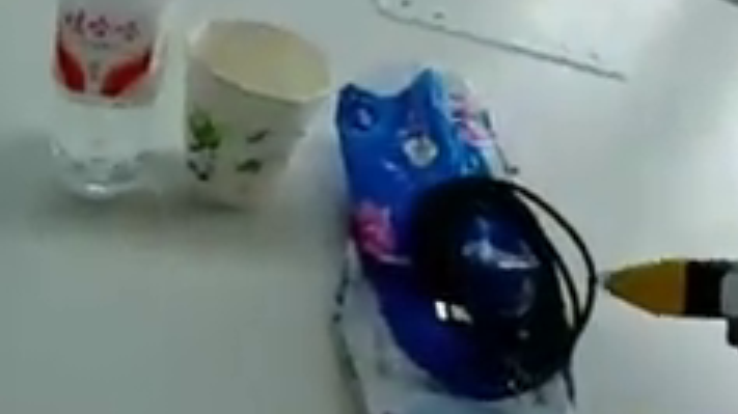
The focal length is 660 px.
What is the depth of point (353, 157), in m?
0.365
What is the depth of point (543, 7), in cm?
78.1
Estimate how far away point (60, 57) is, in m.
0.249
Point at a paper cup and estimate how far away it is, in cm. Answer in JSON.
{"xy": [250, 110], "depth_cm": 28.7}
